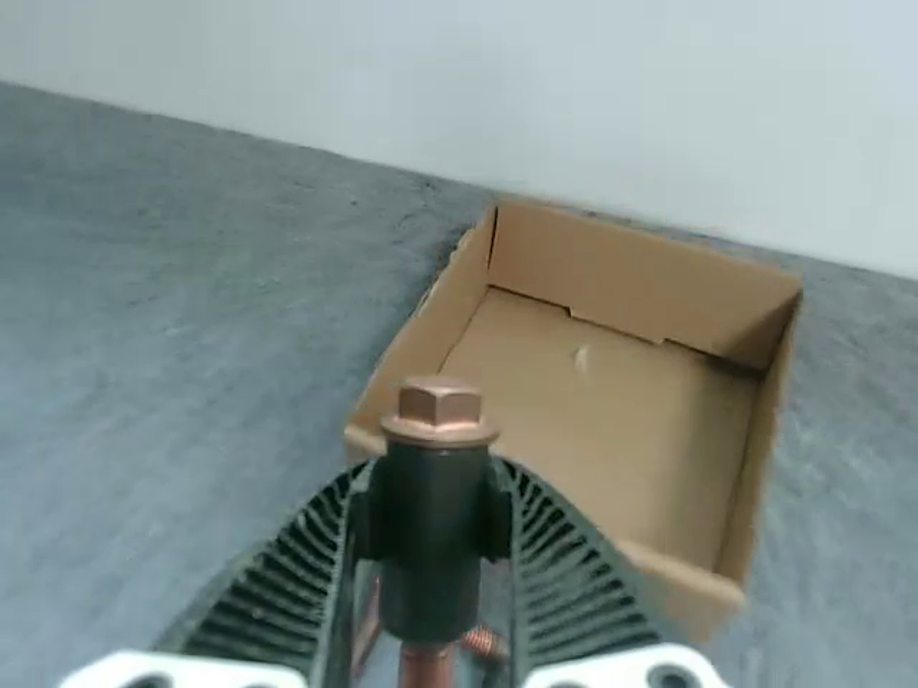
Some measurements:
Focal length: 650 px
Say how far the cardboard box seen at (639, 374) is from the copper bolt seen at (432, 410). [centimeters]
23.1

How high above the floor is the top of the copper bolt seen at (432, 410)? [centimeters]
17.6

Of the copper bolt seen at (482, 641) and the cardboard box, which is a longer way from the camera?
cardboard box

